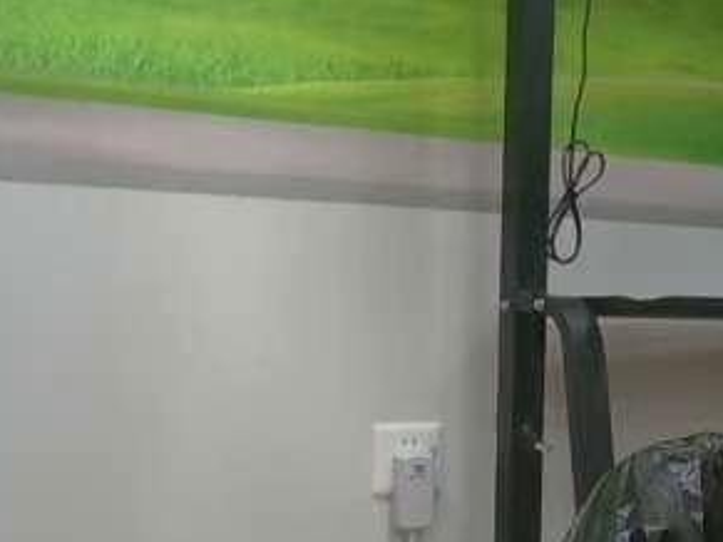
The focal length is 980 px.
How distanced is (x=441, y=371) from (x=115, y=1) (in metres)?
0.53

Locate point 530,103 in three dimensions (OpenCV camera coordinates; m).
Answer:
(0.186, -0.183, 1.084)

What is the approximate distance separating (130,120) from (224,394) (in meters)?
0.30

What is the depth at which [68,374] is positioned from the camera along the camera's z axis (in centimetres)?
107.0

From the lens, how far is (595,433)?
939mm

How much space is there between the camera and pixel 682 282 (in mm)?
1301

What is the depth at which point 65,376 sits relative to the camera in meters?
1.07

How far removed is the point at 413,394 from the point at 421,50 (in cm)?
40.9

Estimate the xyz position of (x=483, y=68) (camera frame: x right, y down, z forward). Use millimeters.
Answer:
(151, -247, 1226)

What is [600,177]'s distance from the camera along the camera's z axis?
1271mm

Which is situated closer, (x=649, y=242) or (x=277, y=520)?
(x=277, y=520)

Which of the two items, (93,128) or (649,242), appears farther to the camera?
(649,242)

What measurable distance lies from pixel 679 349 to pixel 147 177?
71.5 centimetres

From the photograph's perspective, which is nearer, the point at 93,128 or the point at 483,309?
the point at 93,128

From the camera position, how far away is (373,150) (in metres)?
1.18

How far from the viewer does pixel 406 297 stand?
1185 millimetres

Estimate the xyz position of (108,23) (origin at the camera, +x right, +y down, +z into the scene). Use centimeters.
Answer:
(-25.4, -25.1, 109.7)

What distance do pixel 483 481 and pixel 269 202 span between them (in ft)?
1.39

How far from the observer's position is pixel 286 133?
1149mm

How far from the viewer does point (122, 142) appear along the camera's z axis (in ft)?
3.59

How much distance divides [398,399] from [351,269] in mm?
163
